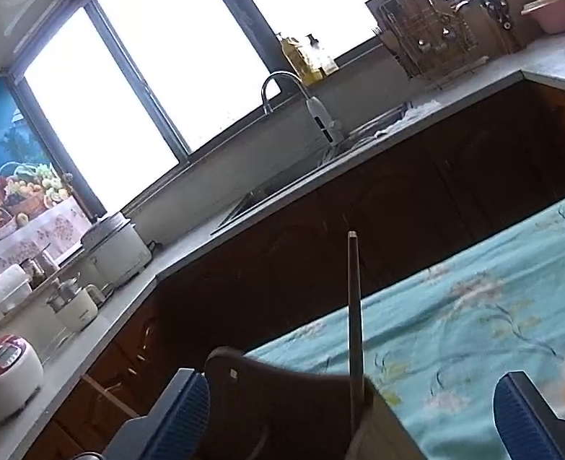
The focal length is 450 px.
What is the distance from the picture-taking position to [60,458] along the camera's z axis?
95.6 cm

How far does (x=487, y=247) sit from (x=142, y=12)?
2119mm

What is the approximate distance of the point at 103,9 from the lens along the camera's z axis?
2030 mm

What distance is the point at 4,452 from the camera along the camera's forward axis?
87.9 centimetres

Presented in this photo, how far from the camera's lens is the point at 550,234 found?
0.439 m

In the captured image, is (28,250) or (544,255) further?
(28,250)

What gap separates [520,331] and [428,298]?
0.140 m

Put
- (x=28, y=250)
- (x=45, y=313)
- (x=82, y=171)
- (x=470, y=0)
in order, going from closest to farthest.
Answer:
(x=470, y=0) → (x=45, y=313) → (x=28, y=250) → (x=82, y=171)

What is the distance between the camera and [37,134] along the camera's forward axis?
7.510 feet

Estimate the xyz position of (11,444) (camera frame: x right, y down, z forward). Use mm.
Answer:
(-733, 532, 903)

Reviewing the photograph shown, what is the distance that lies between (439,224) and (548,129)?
1.481ft

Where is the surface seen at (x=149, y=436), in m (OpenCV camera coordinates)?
(-0.029, 0.042, 0.084)

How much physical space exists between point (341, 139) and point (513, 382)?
167.4 cm

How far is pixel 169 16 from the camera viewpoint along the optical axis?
78.27 inches

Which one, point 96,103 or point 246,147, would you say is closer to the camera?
point 246,147

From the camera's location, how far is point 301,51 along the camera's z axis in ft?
5.736

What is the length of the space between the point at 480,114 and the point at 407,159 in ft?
0.840

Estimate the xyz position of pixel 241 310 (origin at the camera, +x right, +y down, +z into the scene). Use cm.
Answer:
(-15.2, 29.0, 159.0)

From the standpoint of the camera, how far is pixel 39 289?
170.4cm

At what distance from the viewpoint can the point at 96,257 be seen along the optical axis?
1957mm

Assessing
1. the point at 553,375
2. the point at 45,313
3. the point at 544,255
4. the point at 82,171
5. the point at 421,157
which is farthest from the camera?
the point at 82,171

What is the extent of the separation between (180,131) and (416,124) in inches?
53.66

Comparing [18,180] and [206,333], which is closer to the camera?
[206,333]
